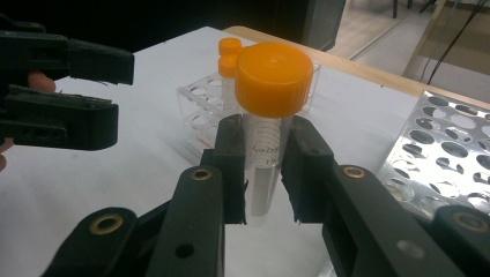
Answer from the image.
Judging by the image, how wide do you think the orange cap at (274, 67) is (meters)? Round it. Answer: About 0.02 m across.
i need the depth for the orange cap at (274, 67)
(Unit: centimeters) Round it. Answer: 6 cm, roughly.
